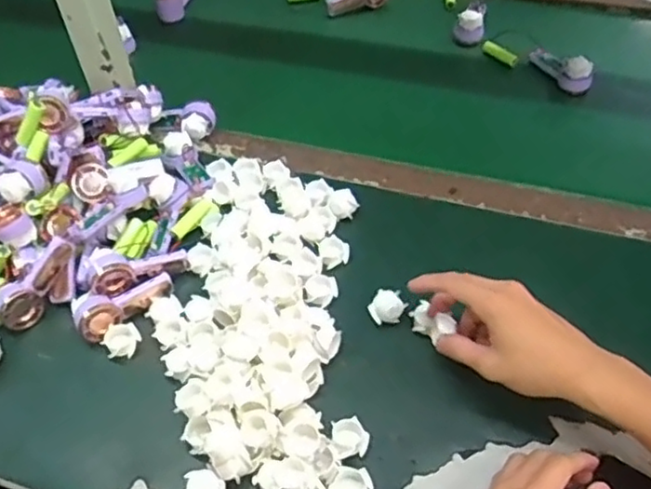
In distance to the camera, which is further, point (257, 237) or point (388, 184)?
point (388, 184)

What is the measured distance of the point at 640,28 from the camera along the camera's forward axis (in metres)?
0.947

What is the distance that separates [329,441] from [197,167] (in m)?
0.346

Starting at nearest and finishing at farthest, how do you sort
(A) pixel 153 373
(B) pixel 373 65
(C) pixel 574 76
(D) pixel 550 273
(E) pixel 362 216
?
(A) pixel 153 373
(D) pixel 550 273
(E) pixel 362 216
(C) pixel 574 76
(B) pixel 373 65

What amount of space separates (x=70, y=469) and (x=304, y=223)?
0.306 m

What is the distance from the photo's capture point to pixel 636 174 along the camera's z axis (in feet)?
2.703

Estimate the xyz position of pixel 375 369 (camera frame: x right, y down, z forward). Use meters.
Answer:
(0.044, 0.110, 0.574)

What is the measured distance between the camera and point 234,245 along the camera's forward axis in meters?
0.631

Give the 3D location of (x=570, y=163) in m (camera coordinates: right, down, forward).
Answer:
(0.315, -0.104, 0.838)

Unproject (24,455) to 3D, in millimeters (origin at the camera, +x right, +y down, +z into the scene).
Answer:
(-247, 173, 534)

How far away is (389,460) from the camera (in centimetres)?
52.5

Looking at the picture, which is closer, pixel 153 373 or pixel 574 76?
pixel 153 373

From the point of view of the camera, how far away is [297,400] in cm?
52.0

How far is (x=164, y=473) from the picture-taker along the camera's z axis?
1.718 feet

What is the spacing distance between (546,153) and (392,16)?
1.009 feet

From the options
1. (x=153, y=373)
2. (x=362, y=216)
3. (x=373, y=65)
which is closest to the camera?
(x=153, y=373)

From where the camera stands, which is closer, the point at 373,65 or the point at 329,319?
the point at 329,319

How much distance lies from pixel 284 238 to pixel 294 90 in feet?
1.400

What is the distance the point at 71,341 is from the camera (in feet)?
1.974

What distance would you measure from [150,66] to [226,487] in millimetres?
718

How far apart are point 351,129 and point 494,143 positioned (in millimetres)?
230

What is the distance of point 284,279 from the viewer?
59.3 cm

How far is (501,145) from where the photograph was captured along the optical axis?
88.5 centimetres
